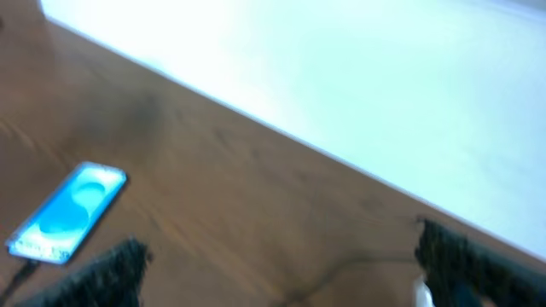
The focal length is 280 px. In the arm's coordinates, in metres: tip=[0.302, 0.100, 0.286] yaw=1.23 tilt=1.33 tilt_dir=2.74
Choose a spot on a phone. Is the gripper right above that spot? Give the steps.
Phone: at (46, 240)
Where the gripper would land: below the image
Gap right in the image ≈ -0.225 m
Gap up in the image ≈ 0.146 m
Image right, in the arm's axes = (cos(yaw), sin(yaw)) = (cos(1.23), sin(1.23)) = (0.334, 0.942)
Image up, in the arm's axes = (-sin(yaw), cos(yaw)) = (-0.942, 0.334)
Move = gap right · image right + gap up · image up = -0.225 · (0.334, 0.942) + 0.146 · (-0.942, 0.334) = (-0.213, -0.163) m
Target = tip + move = (0.302, 0.100) + (-0.213, -0.163) = (0.089, -0.063) m
Length of the move = √((-0.213)² + (-0.163)²) = 0.268 m
Lined up (within 0.02 m)? 0.268 ≥ 0.02, so no
